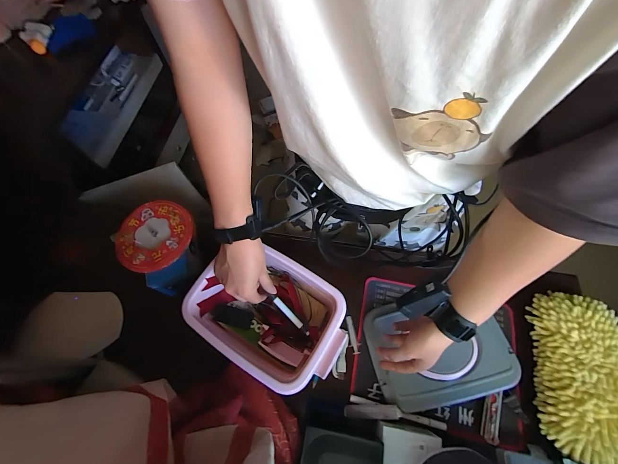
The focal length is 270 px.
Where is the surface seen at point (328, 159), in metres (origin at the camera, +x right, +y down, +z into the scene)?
(0.022, -0.085, 0.318)

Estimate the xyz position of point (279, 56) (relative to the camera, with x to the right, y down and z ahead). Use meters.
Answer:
(-0.023, -0.139, 0.215)

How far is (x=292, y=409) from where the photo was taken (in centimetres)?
48.9

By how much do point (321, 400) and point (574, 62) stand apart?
0.539m

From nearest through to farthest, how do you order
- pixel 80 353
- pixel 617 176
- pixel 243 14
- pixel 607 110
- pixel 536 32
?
pixel 536 32 < pixel 607 110 < pixel 617 176 < pixel 243 14 < pixel 80 353

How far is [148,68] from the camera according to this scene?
4.035 feet

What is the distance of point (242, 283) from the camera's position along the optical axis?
40.4 cm

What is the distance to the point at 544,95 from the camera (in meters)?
0.176

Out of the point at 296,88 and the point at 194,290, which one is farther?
the point at 194,290

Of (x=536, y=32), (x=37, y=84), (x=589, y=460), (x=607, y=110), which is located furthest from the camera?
(x=37, y=84)

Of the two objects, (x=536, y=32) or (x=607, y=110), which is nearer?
(x=536, y=32)

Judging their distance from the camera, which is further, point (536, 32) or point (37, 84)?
point (37, 84)

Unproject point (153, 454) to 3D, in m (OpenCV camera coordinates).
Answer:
(-0.197, 0.281, 0.346)

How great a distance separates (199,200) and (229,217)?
731mm

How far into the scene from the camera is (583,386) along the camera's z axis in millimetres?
433

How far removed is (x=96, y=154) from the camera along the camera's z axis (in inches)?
41.10

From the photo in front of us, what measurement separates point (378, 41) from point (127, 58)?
1.506 meters

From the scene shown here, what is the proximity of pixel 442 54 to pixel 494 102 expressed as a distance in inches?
2.06

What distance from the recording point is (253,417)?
454 mm

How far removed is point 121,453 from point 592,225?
1.775 ft

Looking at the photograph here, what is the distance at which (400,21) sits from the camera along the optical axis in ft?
0.525

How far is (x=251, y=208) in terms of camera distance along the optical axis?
399 millimetres

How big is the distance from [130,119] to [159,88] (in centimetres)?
23.9
